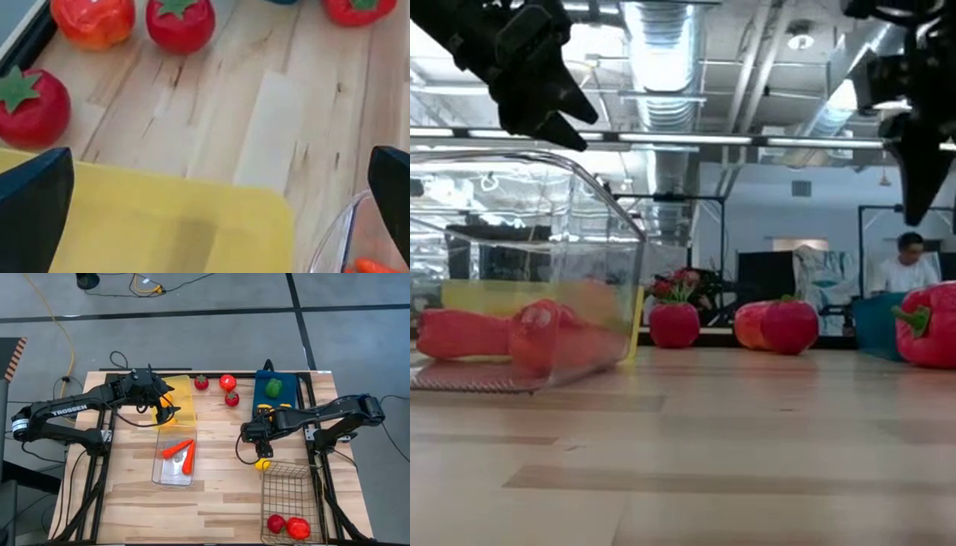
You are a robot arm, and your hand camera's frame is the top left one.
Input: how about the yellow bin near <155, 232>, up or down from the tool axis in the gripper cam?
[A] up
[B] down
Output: B
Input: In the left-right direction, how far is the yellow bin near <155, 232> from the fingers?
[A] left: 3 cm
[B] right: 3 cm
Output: A
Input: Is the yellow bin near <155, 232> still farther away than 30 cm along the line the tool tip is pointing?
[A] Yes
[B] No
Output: B
